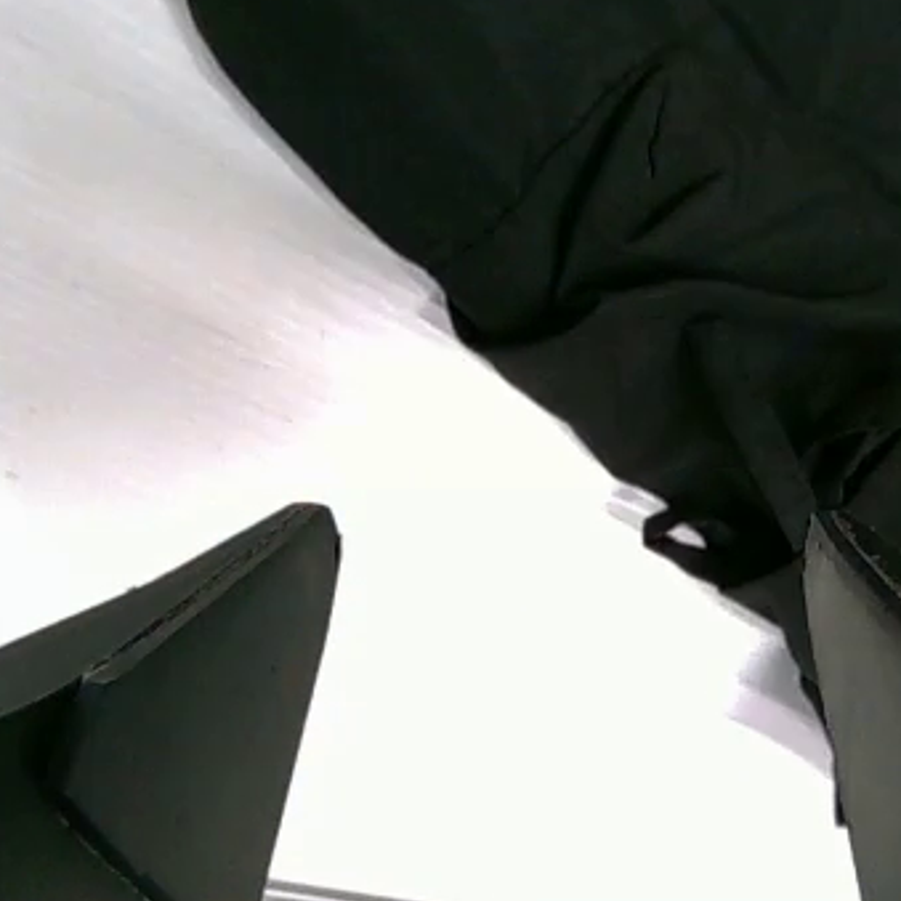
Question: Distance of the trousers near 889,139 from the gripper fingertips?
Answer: around 15.2 centimeters

